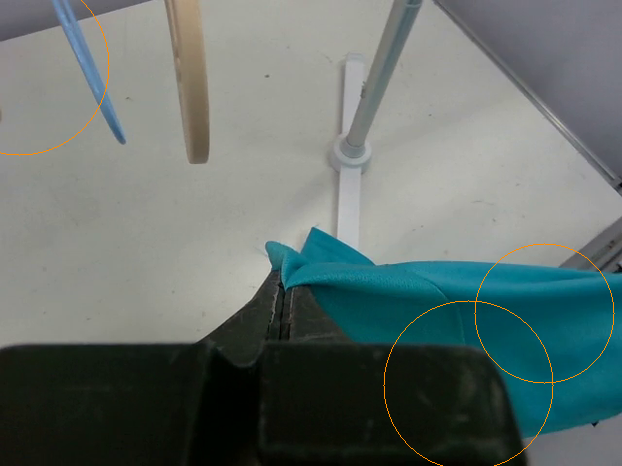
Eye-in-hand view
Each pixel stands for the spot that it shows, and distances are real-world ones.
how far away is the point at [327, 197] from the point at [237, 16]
~36.0 centimeters
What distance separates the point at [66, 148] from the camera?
~49.8 centimeters
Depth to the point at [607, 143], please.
~65.3 centimeters
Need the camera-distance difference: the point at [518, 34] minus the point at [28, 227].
~23.7 centimeters
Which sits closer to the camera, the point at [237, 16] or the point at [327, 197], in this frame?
the point at [327, 197]
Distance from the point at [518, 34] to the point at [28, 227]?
~84.1 centimeters
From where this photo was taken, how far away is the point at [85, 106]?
~52.4 centimeters
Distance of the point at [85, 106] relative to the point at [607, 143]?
~84.0 centimeters
